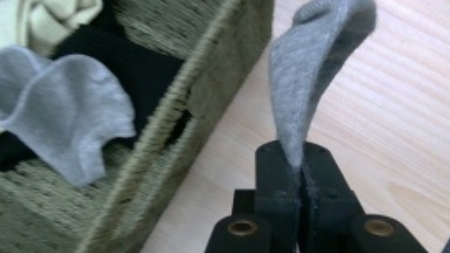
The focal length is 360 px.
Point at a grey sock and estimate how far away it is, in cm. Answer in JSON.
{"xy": [60, 101], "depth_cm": 22.0}
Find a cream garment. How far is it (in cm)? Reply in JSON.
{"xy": [30, 20], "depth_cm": 23.4}
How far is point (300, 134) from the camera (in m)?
0.10
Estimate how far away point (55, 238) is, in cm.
27.2
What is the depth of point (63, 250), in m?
0.27
